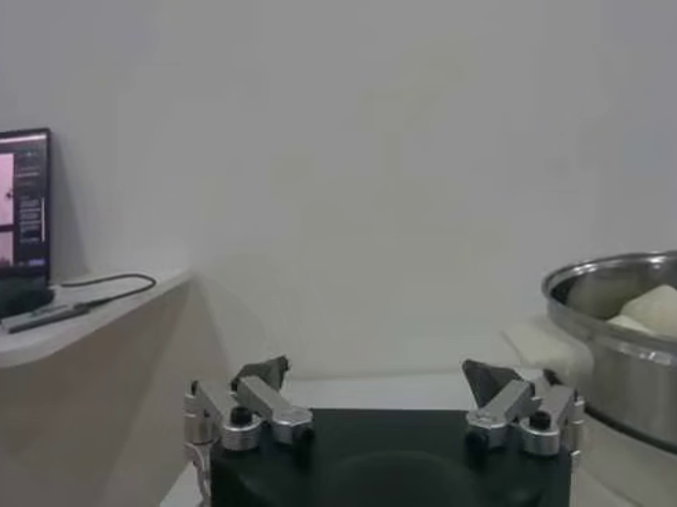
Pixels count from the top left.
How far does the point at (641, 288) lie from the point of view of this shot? 0.445 m.
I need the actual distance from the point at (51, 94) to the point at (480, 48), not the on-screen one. 0.670 m.
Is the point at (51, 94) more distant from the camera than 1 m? No.
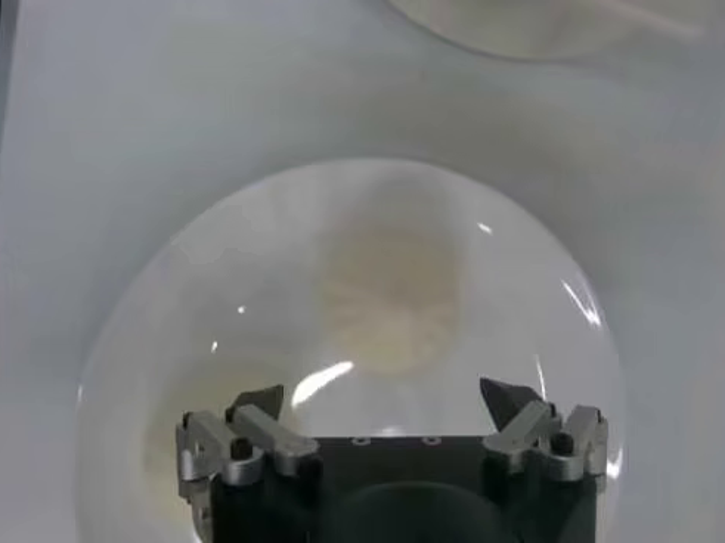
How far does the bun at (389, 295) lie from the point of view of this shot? 0.282 m.
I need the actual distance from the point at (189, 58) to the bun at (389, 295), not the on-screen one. 0.171 m.
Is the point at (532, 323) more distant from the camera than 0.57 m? No.
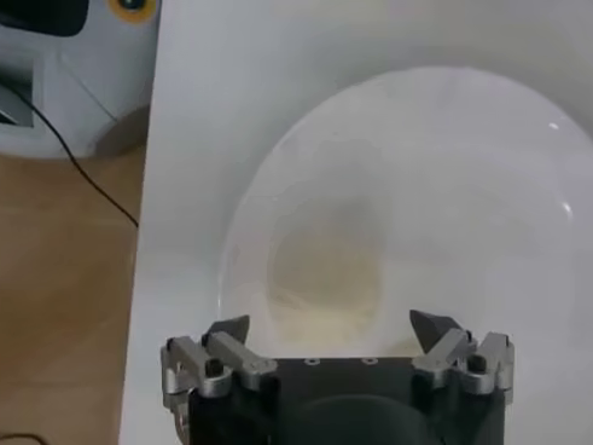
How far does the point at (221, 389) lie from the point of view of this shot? 0.144 m.
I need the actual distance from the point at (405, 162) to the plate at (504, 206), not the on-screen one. 0.084 m.
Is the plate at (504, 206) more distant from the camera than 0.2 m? Yes.
